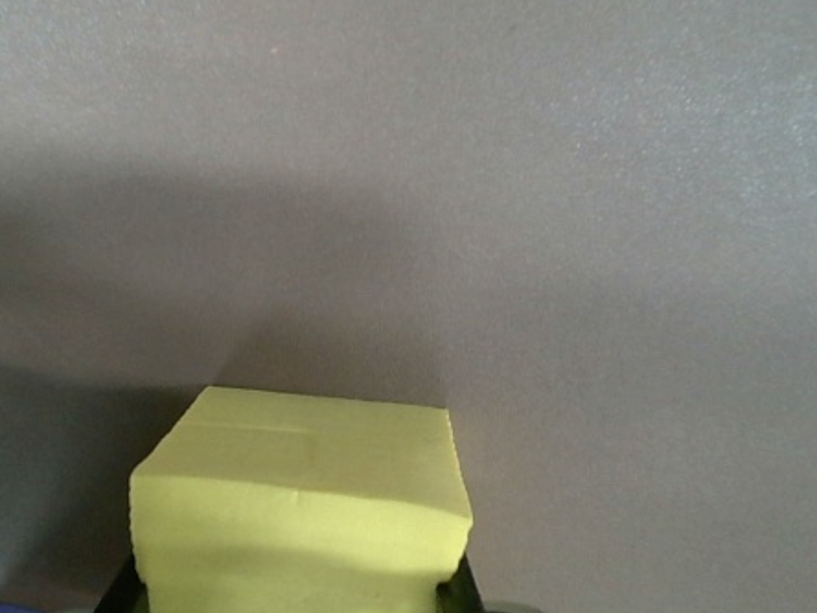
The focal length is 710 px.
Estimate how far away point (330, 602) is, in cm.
12.6
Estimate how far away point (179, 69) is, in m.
0.17
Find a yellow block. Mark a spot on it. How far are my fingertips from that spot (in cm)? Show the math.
Where the fingertips would meet: pixel (299, 564), depth ~ 16.4 cm
Yellow block: pixel (299, 523), depth ~ 12.4 cm
Ahead = object depth - fingertip depth = 12.4 - 16.4 = -4.0 cm
Right of the fingertips ~ 0.2 cm
Down from the fingertips ~ -2.2 cm
Distance = sqrt(ahead**2 + right**2 + down**2) = sqrt((-4.0)**2 + 0.2**2 + (-2.2)**2) = 4.6 cm
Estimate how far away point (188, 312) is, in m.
0.18
